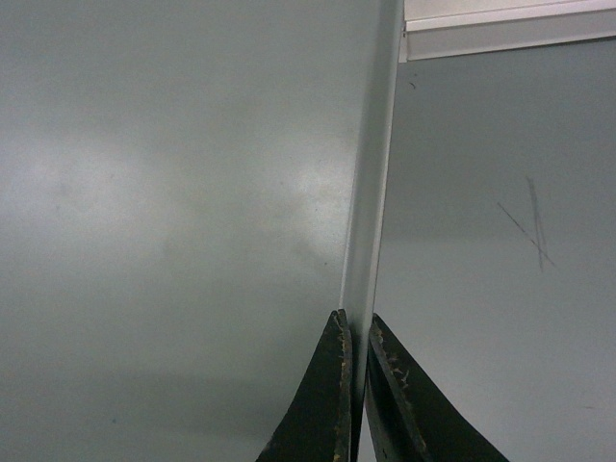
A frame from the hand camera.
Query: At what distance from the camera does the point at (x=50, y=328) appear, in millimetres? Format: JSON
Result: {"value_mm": 119}
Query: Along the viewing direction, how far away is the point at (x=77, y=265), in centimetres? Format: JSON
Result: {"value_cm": 12.2}
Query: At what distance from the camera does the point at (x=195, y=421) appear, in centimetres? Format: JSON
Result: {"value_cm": 10.9}
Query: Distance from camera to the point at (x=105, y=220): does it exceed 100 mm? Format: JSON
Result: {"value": true}
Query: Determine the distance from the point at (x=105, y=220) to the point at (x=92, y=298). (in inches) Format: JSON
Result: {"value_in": 1.0}
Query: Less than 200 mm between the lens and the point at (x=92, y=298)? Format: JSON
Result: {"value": true}
